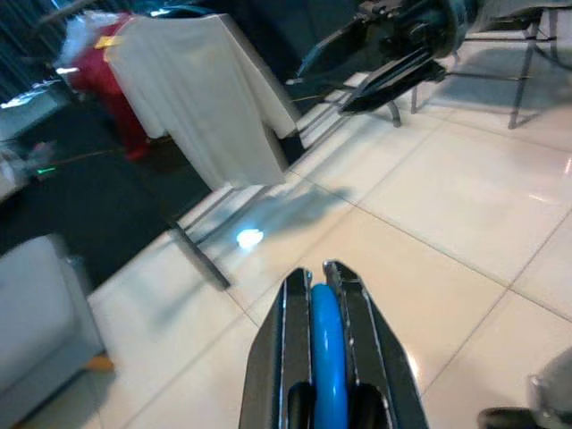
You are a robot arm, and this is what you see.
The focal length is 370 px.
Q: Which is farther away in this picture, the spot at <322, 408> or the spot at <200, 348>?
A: the spot at <200, 348>
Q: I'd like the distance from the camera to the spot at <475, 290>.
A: about 100.5 cm
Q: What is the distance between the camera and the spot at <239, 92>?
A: about 111.4 cm
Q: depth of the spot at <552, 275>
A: about 95.4 cm
